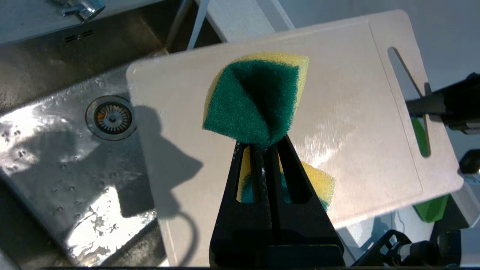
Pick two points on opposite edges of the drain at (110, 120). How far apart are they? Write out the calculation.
Actual size ≈ 12.0 cm
Endpoints: (104, 96), (115, 140)
Apparent size = √((115 − 104)² + (140 − 96)²) = 45 px
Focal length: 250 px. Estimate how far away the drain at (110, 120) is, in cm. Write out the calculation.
Depth = focal length × actual size / apparent size = 250 × 12.0 / 45 = 66.7 cm
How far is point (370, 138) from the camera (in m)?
0.31
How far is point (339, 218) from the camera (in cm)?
28.5
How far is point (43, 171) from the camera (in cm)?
52.1
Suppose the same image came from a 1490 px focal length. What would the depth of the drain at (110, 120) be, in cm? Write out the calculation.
Depth = focal length × actual size / apparent size = 1490 × 12.0 / 45 = 397.3 cm
